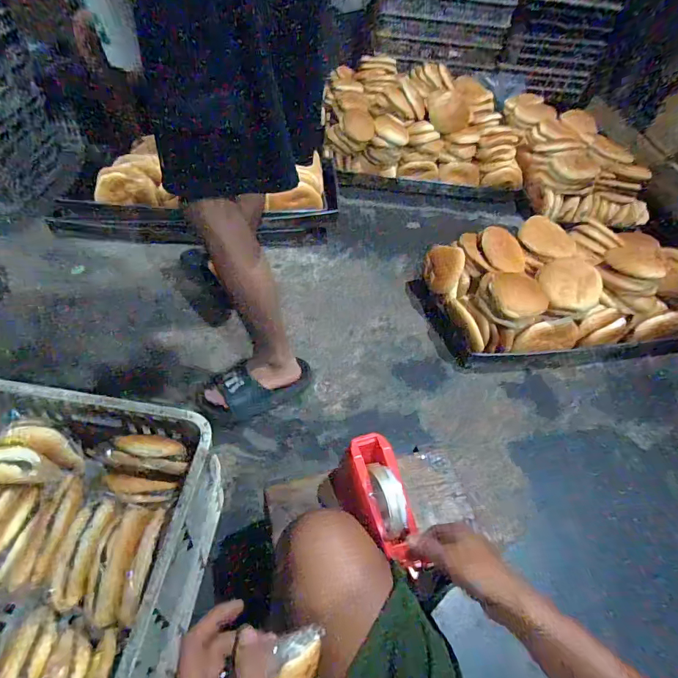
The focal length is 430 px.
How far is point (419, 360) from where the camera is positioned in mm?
1131

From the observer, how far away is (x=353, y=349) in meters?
1.130

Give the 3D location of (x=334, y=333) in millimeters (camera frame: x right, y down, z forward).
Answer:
(-13, -16, 1155)

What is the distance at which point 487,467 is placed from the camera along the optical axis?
966mm

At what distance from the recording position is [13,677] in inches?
19.12

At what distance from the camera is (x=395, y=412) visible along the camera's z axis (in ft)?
3.439

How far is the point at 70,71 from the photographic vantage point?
1.340 meters

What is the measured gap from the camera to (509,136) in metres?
1.541

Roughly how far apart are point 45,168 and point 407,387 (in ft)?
4.376

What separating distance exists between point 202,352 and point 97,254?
510mm

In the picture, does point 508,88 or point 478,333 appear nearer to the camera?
point 478,333

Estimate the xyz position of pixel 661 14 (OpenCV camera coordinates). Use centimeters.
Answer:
(115.1, -116.2, 153.5)

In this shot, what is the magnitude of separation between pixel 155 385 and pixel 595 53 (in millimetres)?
2124

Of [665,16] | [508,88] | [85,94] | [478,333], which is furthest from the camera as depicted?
[508,88]

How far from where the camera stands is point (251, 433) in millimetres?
903

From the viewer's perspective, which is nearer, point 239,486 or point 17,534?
point 17,534

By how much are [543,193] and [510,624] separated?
1462 mm

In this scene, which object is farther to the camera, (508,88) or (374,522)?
(508,88)

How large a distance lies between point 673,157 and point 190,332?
169.3 centimetres

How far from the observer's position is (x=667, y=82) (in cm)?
151.1

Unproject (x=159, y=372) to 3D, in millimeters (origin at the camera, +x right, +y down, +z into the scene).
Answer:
(-439, 82, 1030)

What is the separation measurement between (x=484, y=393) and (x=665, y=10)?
158.9cm

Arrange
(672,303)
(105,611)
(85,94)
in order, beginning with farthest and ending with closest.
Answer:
(85,94), (672,303), (105,611)
